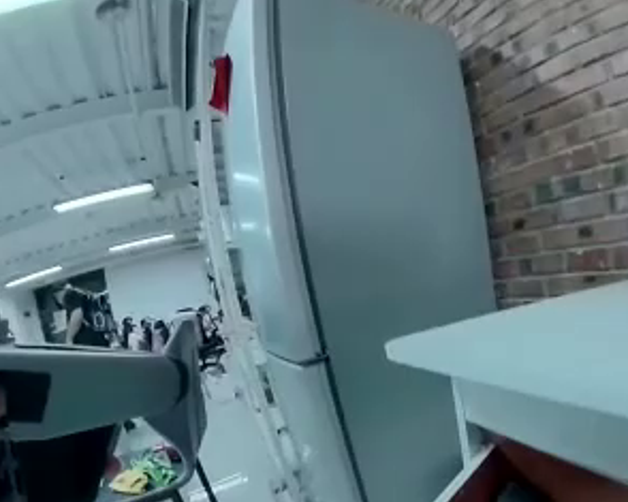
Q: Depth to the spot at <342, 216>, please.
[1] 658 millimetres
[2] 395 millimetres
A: [1] 658 millimetres
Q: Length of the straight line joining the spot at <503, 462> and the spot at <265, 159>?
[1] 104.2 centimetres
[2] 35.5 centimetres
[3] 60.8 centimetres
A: [3] 60.8 centimetres
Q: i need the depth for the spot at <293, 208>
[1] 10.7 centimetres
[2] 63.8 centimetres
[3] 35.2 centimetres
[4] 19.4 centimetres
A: [2] 63.8 centimetres
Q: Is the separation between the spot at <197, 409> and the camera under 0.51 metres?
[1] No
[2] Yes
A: [1] No
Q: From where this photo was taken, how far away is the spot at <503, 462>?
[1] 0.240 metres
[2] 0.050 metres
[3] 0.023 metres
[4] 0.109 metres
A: [1] 0.240 metres
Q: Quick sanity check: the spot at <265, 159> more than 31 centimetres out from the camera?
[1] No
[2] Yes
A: [2] Yes
